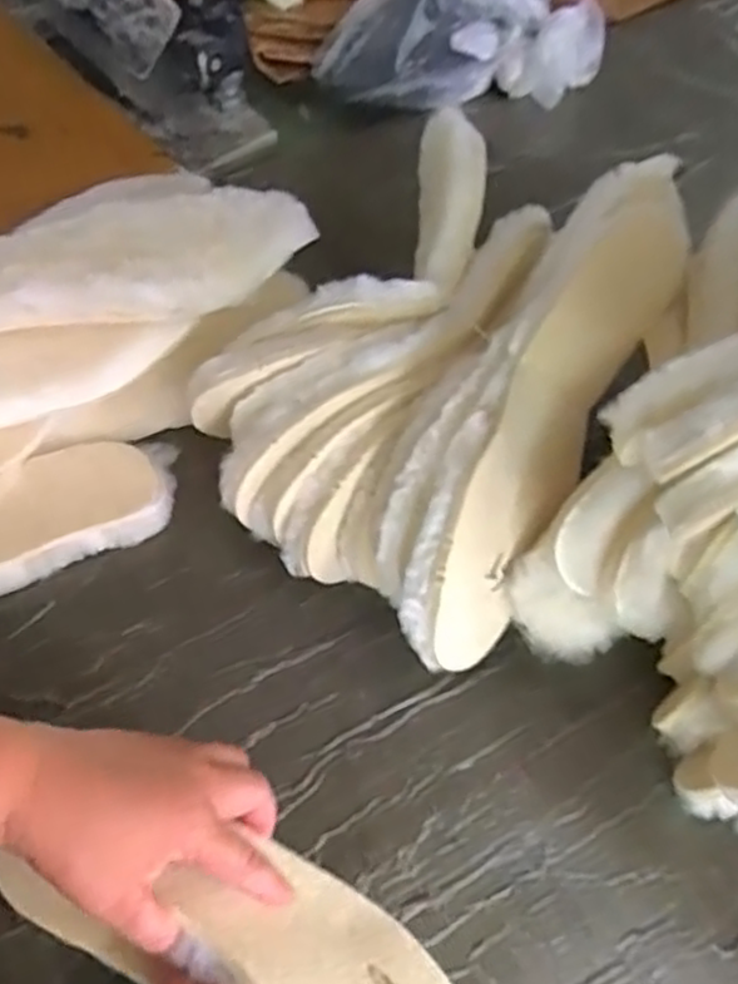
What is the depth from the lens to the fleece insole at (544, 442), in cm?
49.8
